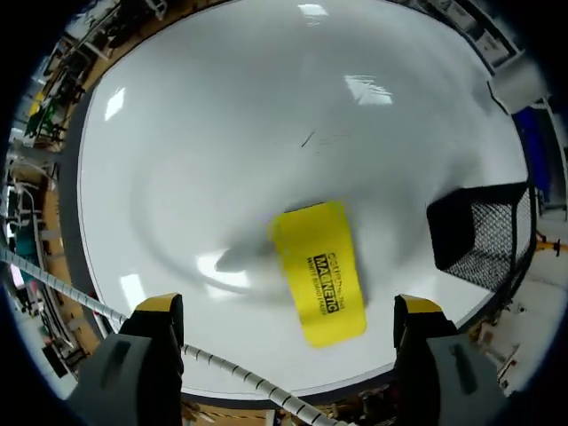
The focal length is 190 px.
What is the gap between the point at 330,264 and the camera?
117 mm

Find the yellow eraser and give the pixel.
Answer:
(321, 271)

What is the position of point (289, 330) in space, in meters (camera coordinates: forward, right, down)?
(0.148, 0.001, 0.103)

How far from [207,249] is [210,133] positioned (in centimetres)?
10.1

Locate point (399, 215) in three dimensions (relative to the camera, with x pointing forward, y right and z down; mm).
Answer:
(143, 97, -2)

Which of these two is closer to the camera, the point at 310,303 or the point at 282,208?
the point at 310,303

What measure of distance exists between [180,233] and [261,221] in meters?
0.07

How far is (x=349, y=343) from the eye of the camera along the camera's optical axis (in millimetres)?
148

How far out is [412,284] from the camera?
145 millimetres

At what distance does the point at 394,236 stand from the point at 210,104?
0.672 ft

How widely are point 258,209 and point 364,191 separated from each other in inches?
3.38

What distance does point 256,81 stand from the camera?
0.14 m

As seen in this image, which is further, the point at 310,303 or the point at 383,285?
the point at 383,285

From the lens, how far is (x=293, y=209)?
0.472 feet

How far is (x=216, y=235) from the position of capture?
0.14 metres

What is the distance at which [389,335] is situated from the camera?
0.15 meters

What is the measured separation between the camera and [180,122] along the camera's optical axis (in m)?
0.14

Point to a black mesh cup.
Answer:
[484, 234]
